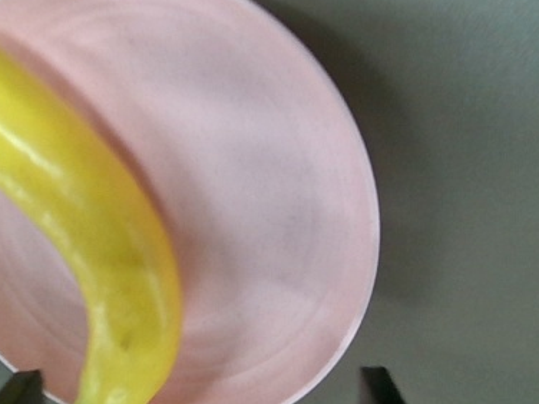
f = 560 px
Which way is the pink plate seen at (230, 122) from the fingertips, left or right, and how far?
0.3 inches right
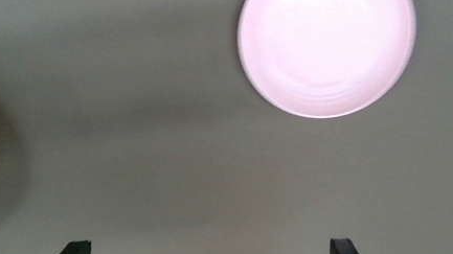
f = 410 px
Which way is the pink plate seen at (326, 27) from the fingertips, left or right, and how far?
4.6 inches right
